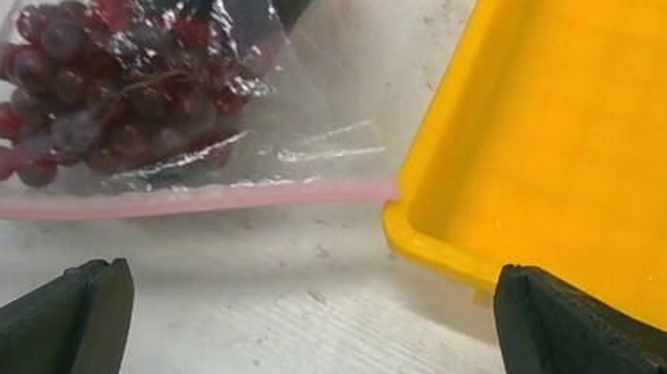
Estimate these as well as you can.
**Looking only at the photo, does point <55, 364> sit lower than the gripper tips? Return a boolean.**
true

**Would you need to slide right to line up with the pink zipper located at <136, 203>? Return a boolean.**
false

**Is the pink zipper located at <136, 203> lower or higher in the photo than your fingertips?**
higher

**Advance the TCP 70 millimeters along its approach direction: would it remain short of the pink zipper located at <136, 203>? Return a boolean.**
true

